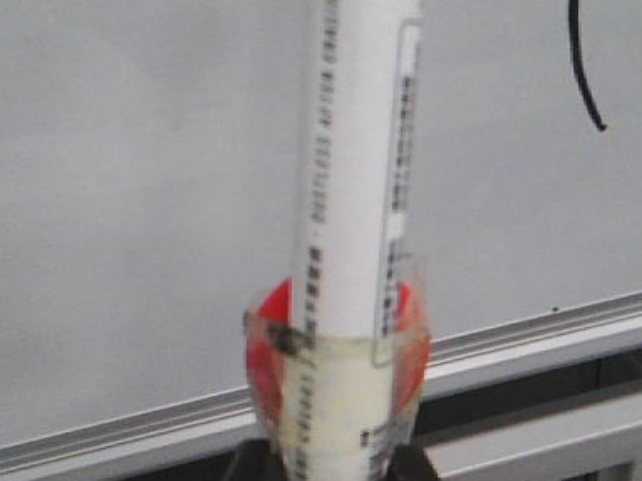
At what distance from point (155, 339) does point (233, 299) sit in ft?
0.078

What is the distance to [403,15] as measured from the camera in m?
0.092

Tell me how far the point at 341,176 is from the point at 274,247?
0.116m

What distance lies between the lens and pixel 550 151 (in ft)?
0.717

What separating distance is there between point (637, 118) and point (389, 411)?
5.57 inches

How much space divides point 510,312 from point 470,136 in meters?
0.062

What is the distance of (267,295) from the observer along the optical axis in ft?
0.419

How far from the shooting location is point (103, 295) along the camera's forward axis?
0.210 metres

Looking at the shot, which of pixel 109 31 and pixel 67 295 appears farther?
pixel 67 295

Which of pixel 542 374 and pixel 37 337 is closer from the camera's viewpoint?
pixel 37 337

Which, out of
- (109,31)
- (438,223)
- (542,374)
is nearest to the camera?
(109,31)

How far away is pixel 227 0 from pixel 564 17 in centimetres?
8.1

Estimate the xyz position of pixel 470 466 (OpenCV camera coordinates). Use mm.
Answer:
(50, 75, 272)

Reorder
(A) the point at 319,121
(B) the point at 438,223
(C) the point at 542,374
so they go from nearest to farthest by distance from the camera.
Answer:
(A) the point at 319,121 < (B) the point at 438,223 < (C) the point at 542,374

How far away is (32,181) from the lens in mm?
190

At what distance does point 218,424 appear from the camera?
0.237m

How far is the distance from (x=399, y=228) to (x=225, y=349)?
13.1 centimetres

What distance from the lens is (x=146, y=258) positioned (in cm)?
20.7

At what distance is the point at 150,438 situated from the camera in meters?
0.234

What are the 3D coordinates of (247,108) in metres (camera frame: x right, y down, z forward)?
(-0.017, -0.030, 0.192)

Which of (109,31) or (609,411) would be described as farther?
(609,411)

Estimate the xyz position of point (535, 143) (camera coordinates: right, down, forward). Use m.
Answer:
(0.056, -0.025, 0.216)

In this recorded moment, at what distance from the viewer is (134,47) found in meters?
0.179
